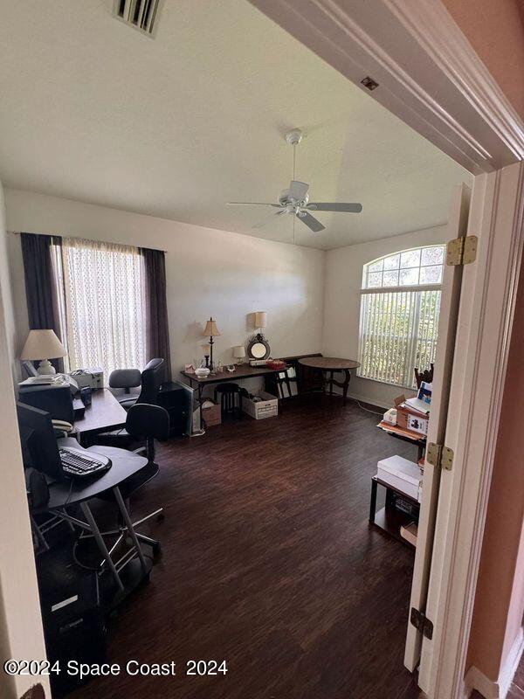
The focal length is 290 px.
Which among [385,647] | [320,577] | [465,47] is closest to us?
[465,47]

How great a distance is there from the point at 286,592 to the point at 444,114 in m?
2.24

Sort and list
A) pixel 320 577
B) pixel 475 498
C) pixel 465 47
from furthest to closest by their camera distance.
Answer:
pixel 320 577, pixel 475 498, pixel 465 47

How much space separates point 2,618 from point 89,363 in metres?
3.49

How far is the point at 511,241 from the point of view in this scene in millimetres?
931

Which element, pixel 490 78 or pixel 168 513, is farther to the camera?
pixel 168 513

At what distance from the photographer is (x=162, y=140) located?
2188 millimetres

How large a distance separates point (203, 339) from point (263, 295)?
1.33 m

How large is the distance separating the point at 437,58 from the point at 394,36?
0.13 m

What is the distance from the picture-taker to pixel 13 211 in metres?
2.94

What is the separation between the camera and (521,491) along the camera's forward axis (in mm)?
1110

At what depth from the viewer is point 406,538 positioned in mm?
1984

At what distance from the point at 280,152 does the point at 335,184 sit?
31.7 inches

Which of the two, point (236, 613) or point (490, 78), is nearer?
point (490, 78)

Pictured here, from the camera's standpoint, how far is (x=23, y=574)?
46 centimetres

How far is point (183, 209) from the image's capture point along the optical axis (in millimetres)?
3543

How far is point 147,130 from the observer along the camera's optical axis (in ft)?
6.81

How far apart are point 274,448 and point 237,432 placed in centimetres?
65

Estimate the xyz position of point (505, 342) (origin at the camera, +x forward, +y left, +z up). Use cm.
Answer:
(97, -82, 2)

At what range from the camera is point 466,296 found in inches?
39.9

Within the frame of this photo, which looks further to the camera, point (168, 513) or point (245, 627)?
point (168, 513)

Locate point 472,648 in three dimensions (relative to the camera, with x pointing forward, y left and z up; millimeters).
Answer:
(1235, -904, -1283)

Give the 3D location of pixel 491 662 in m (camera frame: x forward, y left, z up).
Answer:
(1.20, -0.95, -1.30)
